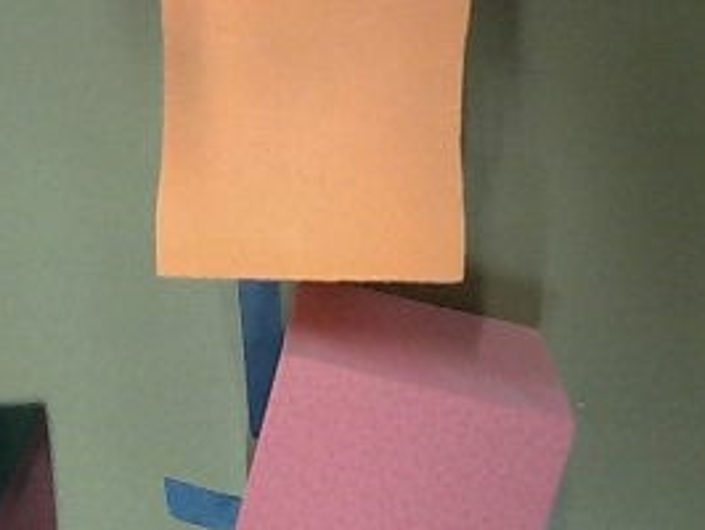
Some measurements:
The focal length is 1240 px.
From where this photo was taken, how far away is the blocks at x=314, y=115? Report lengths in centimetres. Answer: 22.5 centimetres
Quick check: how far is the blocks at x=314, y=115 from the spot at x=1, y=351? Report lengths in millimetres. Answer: 123 millimetres
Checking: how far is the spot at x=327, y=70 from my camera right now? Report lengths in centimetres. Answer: 22.2 centimetres
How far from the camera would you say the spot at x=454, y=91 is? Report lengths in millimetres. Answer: 222 millimetres
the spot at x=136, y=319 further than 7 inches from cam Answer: yes
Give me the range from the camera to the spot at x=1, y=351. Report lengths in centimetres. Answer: 30.6 centimetres
